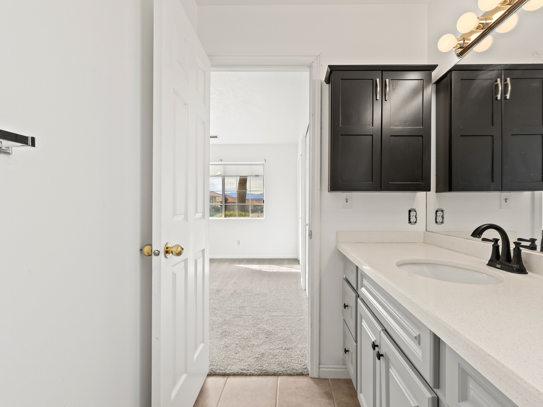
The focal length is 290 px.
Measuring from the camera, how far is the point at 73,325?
0.84 meters

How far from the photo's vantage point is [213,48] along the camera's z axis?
6.44ft

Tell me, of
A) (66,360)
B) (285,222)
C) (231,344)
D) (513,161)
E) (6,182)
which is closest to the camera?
(6,182)

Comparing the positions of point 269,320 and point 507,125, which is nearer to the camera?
point 507,125

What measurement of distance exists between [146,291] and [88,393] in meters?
0.43

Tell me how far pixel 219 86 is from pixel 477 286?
3.05m

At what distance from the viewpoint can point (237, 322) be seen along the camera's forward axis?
9.13 ft

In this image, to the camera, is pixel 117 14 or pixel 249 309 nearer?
pixel 117 14

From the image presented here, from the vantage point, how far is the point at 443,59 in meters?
1.76

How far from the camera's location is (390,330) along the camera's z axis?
41.6 inches

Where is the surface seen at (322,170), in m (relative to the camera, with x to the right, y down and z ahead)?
(0.35, -0.23, 1.95)

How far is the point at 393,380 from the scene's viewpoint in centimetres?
103

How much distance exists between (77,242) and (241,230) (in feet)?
17.5

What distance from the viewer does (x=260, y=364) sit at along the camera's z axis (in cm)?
205

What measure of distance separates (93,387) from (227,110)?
11.9 feet

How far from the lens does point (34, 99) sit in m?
0.72

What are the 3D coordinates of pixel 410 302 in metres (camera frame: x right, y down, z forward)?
(0.41, 0.29, 0.83)

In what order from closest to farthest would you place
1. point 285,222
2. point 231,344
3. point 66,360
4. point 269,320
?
point 66,360
point 231,344
point 269,320
point 285,222

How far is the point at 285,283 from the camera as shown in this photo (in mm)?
4152

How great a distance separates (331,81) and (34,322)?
1791 millimetres

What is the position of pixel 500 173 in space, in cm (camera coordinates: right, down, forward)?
(111, -15, 135)

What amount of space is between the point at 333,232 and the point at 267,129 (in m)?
3.38
